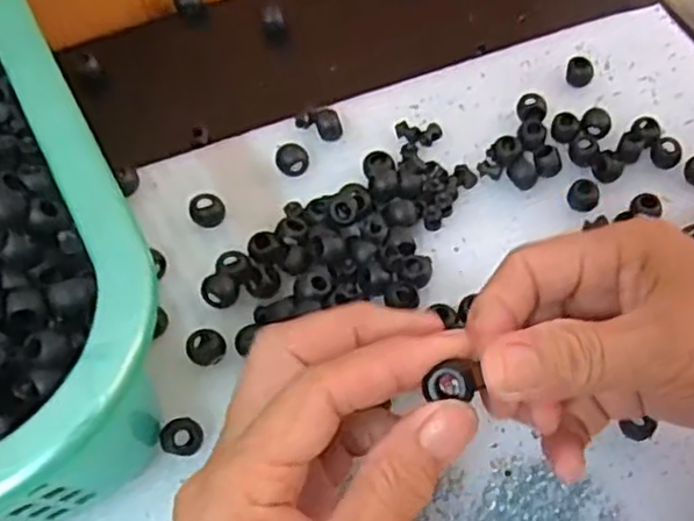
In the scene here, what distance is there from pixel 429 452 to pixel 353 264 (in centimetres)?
14.6

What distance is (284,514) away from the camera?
0.20m

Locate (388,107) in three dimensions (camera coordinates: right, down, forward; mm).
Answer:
(25, -80, 402)

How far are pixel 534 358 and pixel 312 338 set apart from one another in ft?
0.23

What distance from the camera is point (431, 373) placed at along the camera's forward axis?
0.690 feet

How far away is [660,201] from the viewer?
337 millimetres

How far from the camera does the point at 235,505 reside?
0.19 metres

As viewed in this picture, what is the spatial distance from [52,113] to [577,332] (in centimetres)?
19.3

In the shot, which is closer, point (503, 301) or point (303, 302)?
point (503, 301)

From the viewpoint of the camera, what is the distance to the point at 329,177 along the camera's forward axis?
0.38 meters

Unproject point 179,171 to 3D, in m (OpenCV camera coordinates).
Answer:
(-0.078, -0.042, 0.397)

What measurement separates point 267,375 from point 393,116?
209 millimetres

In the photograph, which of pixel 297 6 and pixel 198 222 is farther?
pixel 297 6

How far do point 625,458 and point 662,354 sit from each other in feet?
0.33

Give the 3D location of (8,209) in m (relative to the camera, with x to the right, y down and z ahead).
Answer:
(-0.126, -0.017, 0.323)

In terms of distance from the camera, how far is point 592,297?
0.24 m

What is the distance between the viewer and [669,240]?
0.735 ft

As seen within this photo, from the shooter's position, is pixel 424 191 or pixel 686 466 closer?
pixel 686 466

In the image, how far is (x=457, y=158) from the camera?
0.38m

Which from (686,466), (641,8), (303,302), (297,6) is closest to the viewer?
(686,466)

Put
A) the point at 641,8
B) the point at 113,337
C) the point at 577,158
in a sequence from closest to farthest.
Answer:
the point at 113,337, the point at 577,158, the point at 641,8

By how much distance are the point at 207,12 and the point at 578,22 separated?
0.735 feet

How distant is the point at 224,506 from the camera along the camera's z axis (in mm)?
194
